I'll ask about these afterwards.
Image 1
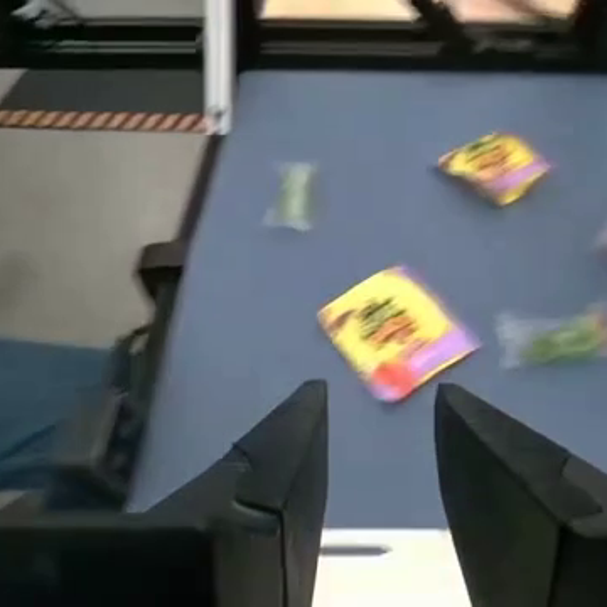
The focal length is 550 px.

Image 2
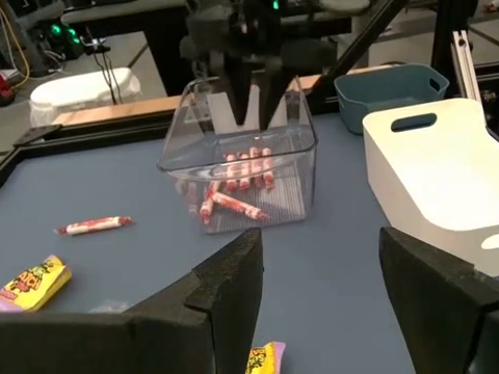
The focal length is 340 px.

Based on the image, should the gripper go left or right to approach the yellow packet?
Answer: Left.
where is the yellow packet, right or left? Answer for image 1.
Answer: Right.
